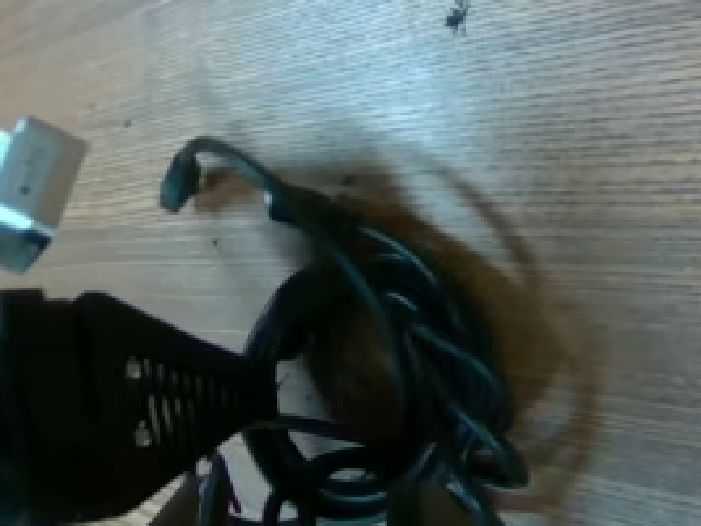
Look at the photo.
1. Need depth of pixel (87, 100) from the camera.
The depth is 42.8 cm.
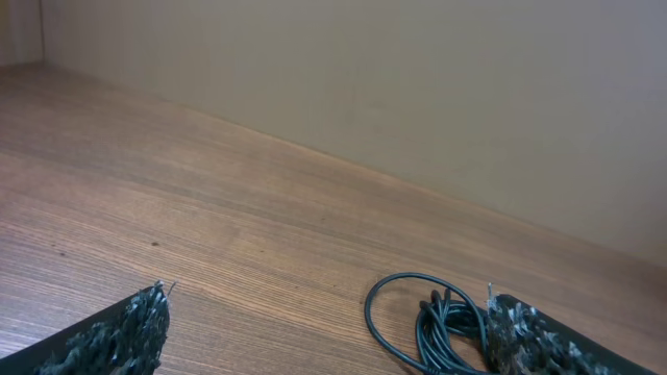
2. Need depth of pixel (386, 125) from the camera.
The depth is 59.9 cm.
